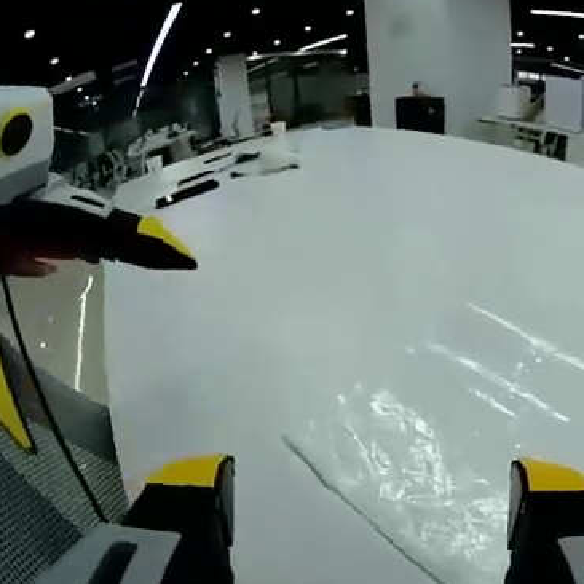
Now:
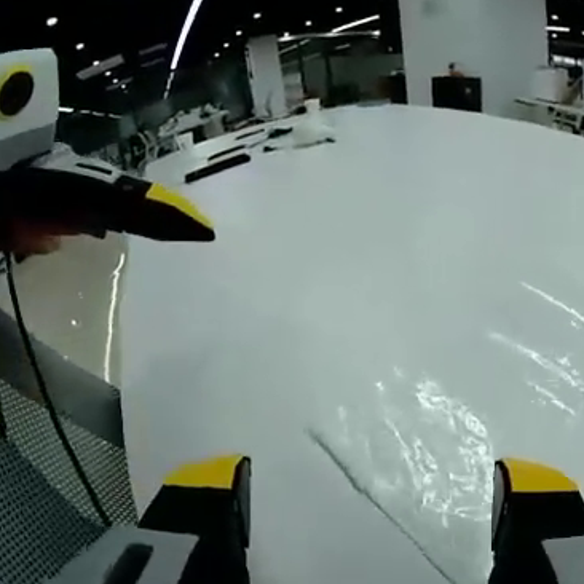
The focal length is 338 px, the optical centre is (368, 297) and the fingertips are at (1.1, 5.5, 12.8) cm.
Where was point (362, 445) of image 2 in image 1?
[328, 448]
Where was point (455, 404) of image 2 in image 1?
[406, 411]
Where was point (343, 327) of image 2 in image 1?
[311, 347]
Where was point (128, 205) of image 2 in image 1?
[120, 237]
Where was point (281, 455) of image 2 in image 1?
[259, 459]
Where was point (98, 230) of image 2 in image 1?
[92, 257]
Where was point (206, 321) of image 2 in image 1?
[187, 343]
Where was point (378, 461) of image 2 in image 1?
[342, 461]
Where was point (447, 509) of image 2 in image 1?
[401, 498]
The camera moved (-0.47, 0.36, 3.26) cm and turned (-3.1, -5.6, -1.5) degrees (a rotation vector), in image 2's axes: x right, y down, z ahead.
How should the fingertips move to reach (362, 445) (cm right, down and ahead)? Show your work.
Match in image 1: (328, 448)
Lens distortion: too large to triangulate
Depth by eye ≈ 16.9 cm
Right of the camera ≈ -0.3 cm
Down from the camera ≈ 7.9 cm
From the fingertips = (right, down, depth) - fingertips = (-0.3, 7.9, 16.9) - (1.1, 5.5, 12.8) = (-1.4, 2.4, 4.1) cm
Would closing now pinch that exact spot? no
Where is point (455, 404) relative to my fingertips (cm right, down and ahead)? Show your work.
Match in image 1: (406, 411)
Lens distortion: too large to triangulate
Depth by eye ≈ 18.4 cm
Right of the camera ≈ 5.0 cm
Down from the camera ≈ 6.2 cm
From the fingertips = (right, down, depth) - fingertips = (5.0, 6.2, 18.4) - (1.1, 5.5, 12.8) = (3.9, 0.7, 5.6) cm
Would closing now pinch that exact spot? no
